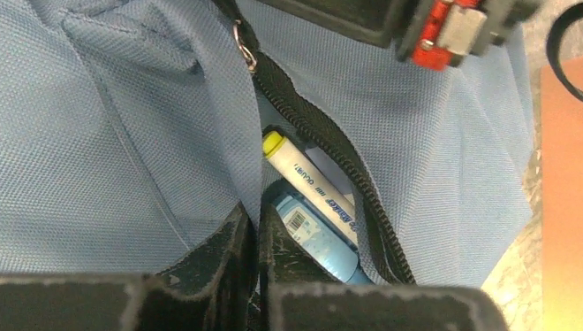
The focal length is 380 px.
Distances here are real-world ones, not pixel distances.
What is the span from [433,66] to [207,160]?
0.299ft

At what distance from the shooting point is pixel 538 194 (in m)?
0.37

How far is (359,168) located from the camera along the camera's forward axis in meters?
0.13

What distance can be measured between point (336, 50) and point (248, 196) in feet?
0.24

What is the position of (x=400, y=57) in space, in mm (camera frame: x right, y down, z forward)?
(25, -25, 88)

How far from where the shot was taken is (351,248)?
0.498ft

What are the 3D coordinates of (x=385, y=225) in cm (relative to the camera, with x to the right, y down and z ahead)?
(3.3, 2.1, 13.5)

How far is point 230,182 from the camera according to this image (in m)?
0.15

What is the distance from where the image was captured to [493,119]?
0.23m

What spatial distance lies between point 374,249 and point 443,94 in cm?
7.5

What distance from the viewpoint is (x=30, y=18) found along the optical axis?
11.9cm

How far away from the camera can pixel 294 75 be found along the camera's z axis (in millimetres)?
154

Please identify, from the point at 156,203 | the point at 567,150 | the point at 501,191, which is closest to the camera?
the point at 156,203

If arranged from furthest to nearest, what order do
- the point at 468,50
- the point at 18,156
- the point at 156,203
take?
the point at 156,203 > the point at 18,156 > the point at 468,50

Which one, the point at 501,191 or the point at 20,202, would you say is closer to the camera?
the point at 20,202

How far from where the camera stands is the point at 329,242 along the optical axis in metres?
0.15

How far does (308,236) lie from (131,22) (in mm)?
99

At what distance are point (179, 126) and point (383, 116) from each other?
84 mm

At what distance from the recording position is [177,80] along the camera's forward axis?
13.8cm

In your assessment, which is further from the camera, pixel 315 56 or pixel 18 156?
pixel 315 56

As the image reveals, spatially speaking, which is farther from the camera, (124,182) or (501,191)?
(501,191)

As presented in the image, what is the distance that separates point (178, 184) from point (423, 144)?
10.2 centimetres

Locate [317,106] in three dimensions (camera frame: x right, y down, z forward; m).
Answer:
(0.010, -0.023, 0.150)
